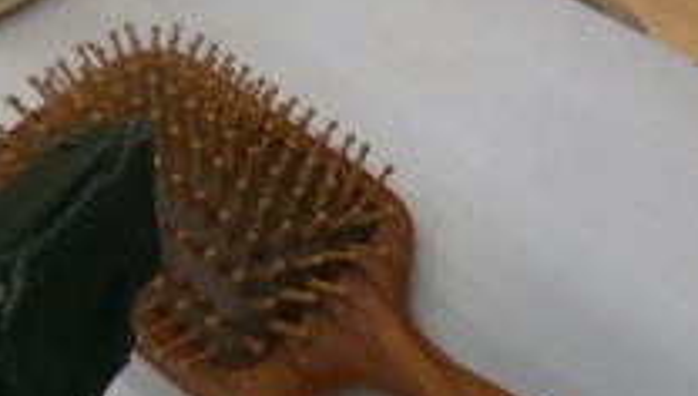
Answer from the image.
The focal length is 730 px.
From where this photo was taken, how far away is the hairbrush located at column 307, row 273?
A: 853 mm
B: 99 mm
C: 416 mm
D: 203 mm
D: 203 mm
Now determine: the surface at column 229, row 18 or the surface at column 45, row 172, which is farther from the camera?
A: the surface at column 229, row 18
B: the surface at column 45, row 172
A: the surface at column 229, row 18
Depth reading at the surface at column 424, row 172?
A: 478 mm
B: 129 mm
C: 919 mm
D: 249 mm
D: 249 mm
